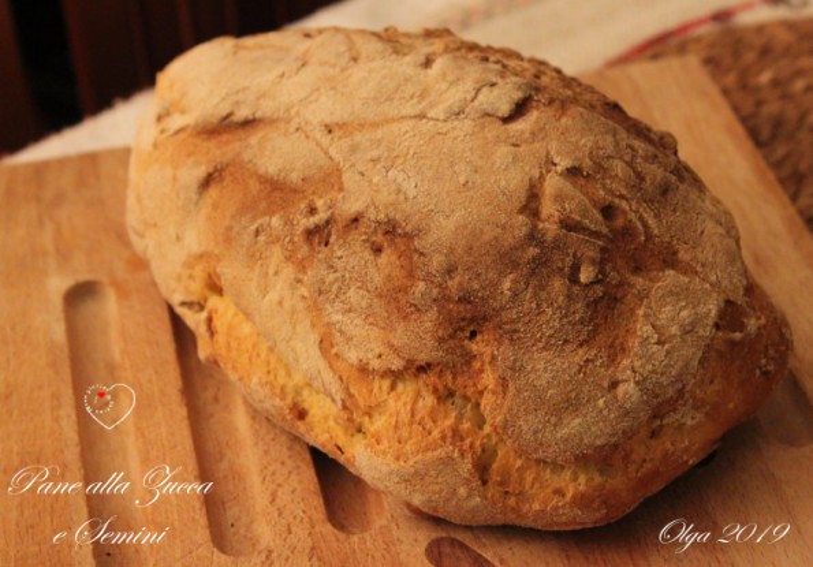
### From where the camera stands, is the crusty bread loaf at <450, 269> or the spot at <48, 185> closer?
The crusty bread loaf at <450, 269>.

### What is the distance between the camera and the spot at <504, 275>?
Maybe 622 millimeters.

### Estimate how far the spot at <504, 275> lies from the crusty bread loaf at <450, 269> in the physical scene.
Approximately 20 millimeters.

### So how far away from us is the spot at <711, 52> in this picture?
Depth: 915 millimeters.

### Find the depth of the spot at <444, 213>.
I'd say 632 millimeters.

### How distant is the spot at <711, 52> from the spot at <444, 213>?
About 334 millimeters, straight-line.

